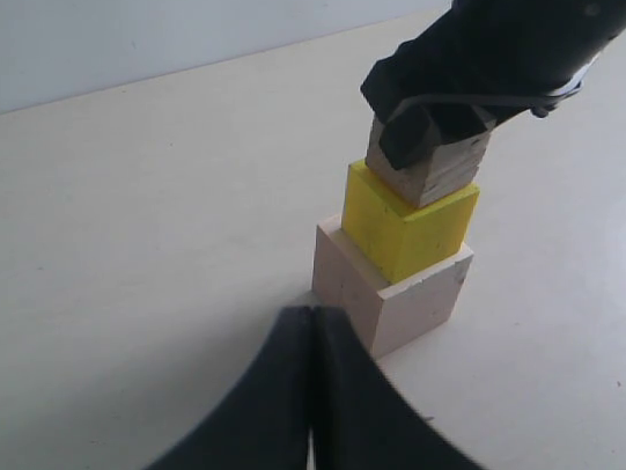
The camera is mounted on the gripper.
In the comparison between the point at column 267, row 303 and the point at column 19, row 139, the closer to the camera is the point at column 267, row 303.
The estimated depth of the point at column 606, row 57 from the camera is 0.75 m.
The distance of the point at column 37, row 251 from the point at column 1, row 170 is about 0.12 m.
